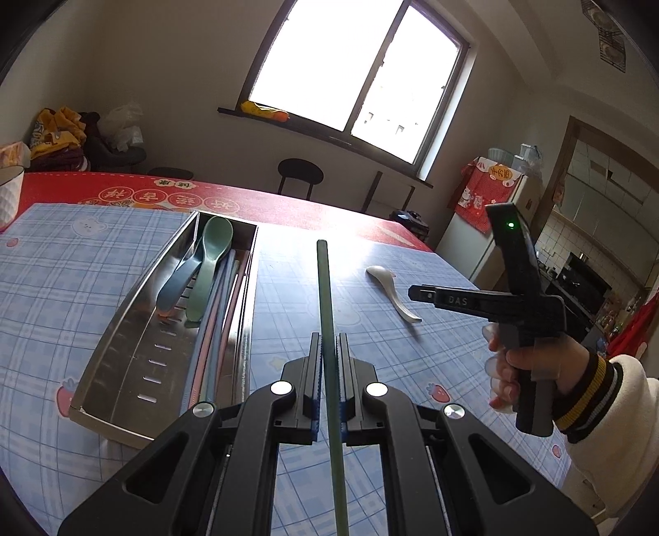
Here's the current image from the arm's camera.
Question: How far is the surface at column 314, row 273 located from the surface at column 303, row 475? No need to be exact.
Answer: 26 centimeters.

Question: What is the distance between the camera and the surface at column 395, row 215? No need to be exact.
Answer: 149 centimeters.

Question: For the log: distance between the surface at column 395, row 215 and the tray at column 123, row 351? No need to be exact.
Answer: 154 centimeters.

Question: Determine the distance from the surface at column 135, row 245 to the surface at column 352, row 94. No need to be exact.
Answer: 156 centimeters.

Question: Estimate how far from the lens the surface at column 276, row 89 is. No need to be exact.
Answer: 112 centimeters.

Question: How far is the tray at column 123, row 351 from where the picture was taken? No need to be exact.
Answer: 12 centimeters.

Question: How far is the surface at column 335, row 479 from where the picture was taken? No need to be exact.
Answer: 9 centimeters.

